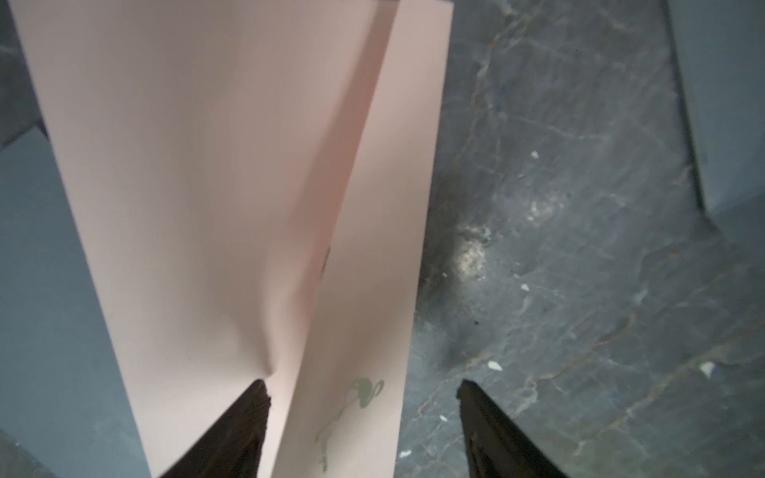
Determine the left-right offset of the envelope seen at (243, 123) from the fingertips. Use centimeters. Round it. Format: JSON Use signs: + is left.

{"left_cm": 4}

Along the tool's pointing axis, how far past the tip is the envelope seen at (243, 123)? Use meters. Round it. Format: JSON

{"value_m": 0.02}

